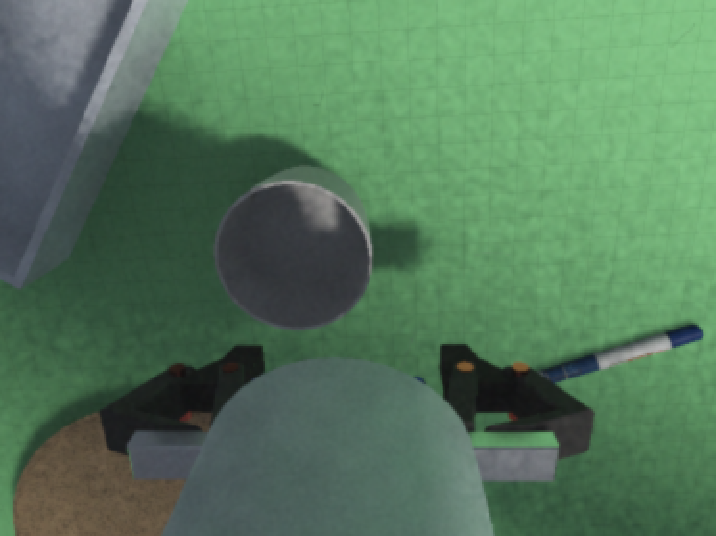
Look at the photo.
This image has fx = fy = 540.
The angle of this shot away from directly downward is 21 deg.
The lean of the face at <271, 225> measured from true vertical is 90 deg.
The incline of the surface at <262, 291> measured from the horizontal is 86 deg.
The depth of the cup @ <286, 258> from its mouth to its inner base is 34 mm.
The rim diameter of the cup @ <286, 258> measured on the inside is 52 mm.
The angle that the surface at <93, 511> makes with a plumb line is 90 deg.
